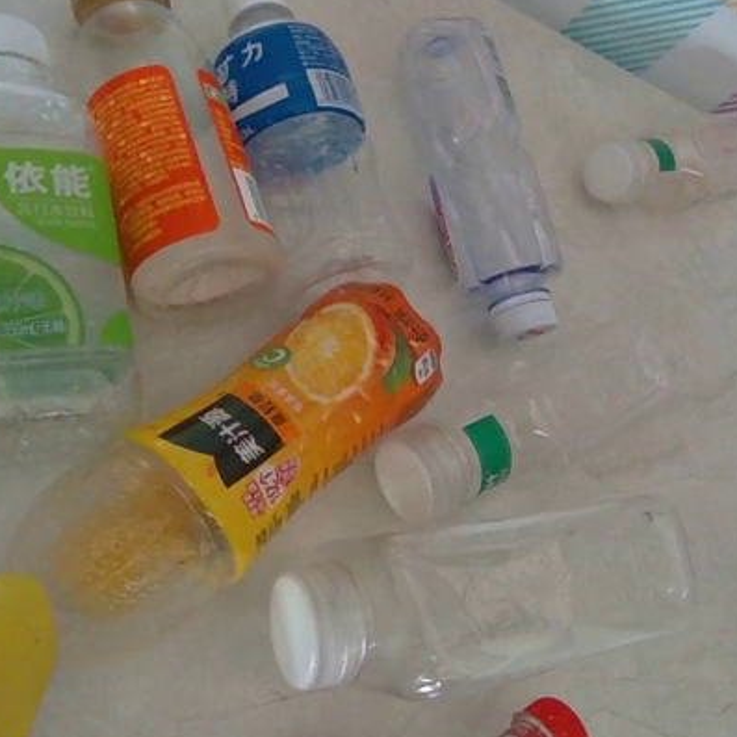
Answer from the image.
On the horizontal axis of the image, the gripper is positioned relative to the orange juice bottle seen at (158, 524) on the right.
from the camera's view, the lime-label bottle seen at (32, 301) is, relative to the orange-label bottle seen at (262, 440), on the left.
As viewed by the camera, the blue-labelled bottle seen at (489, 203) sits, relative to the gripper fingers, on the right.
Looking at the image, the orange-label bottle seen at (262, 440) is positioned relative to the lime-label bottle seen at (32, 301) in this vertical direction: down.
